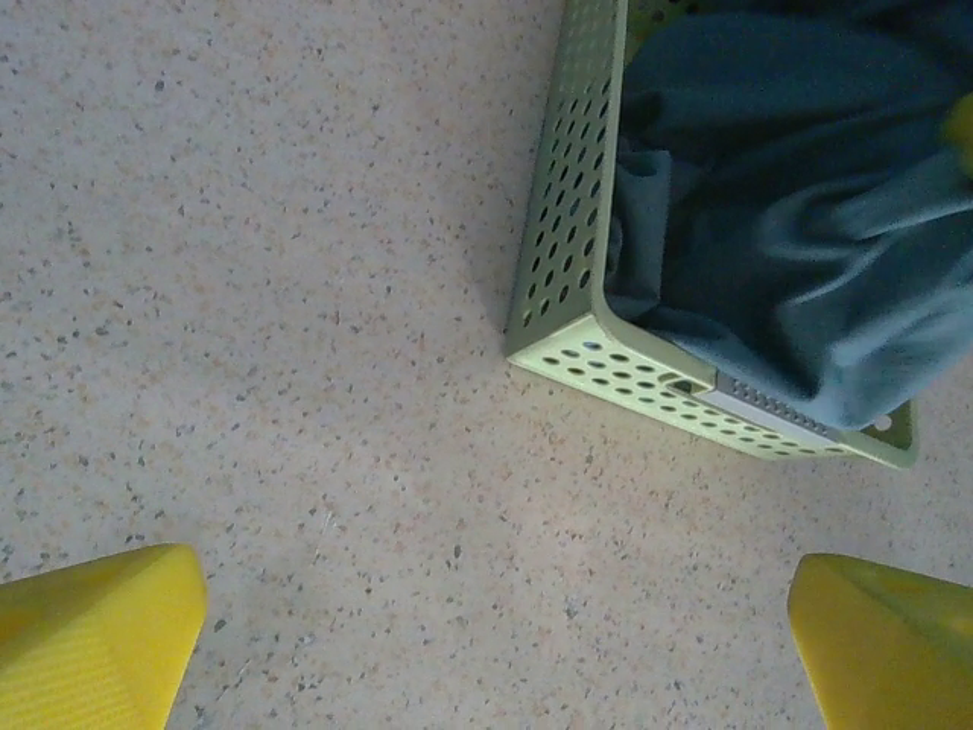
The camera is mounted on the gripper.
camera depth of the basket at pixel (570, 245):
25 cm
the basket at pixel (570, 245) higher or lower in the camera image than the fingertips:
higher
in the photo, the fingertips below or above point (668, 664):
above
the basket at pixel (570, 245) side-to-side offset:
3 cm right
